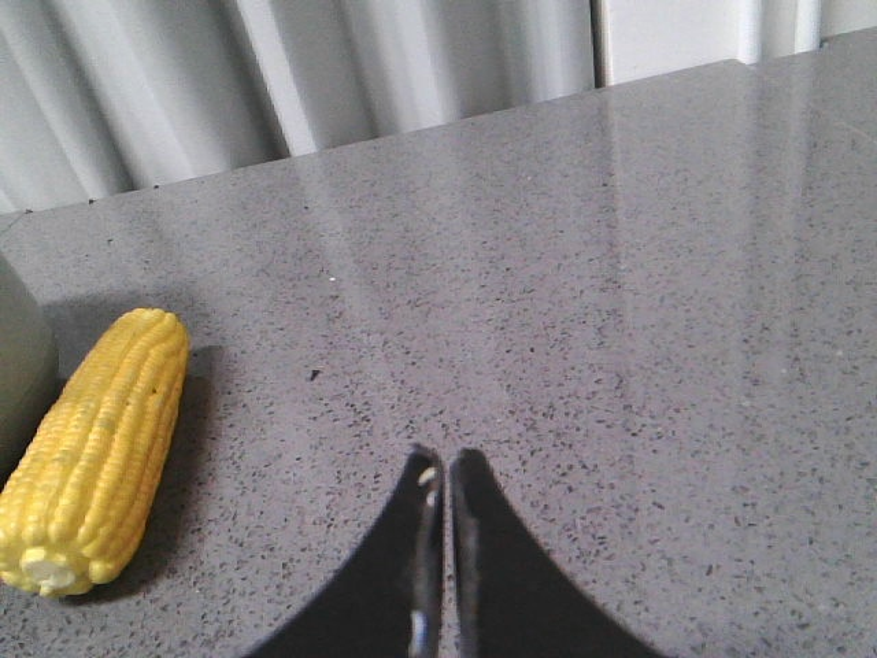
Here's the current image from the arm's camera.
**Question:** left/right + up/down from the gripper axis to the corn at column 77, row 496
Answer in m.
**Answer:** 0.128 m to the left; 0.073 m down.

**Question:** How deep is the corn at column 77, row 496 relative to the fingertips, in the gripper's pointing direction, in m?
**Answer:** Roughly 0.104 m.

